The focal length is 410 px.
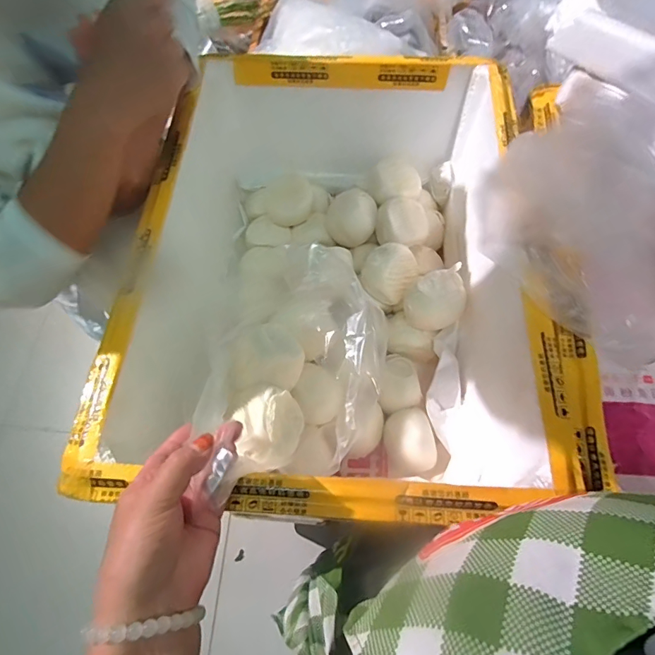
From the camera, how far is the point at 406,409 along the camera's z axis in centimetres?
59.2

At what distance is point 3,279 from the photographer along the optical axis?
37.8 cm

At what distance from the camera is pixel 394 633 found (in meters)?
0.221

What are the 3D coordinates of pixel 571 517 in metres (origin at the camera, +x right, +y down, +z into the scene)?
(0.139, 0.108, 0.236)

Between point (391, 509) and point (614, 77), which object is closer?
point (391, 509)

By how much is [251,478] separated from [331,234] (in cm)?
46.9

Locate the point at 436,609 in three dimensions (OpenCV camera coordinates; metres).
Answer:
(0.057, 0.146, 0.215)

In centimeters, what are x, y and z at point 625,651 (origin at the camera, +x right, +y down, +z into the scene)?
(12.0, 13.1, 16.7)

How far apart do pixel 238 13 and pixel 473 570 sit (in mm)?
1077

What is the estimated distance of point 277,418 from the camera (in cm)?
42.2

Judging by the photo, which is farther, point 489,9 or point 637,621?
point 489,9

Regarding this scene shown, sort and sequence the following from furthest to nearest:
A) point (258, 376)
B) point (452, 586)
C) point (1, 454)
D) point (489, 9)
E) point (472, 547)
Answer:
point (1, 454), point (489, 9), point (258, 376), point (472, 547), point (452, 586)

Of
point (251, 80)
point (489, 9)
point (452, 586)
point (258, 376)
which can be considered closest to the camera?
point (452, 586)

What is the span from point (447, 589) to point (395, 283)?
439mm

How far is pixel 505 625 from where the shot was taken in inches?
7.63

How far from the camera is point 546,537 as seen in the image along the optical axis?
0.227 m

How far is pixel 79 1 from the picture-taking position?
37.1 centimetres

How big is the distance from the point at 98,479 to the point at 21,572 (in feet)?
5.343

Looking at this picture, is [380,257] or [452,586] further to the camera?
[380,257]

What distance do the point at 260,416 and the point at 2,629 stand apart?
166.4cm

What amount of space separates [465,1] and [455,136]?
44.4 cm

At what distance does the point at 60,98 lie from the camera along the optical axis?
0.372 m

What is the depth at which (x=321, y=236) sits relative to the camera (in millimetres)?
715
